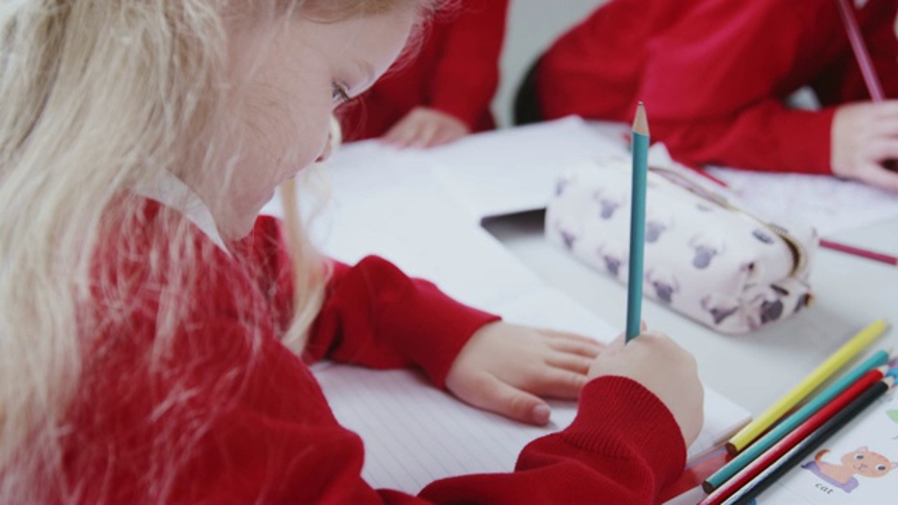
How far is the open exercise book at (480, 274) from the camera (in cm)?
65.9
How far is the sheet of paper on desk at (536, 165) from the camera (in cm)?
81.1
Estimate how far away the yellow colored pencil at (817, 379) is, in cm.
49.6
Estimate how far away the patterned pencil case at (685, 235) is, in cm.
57.9
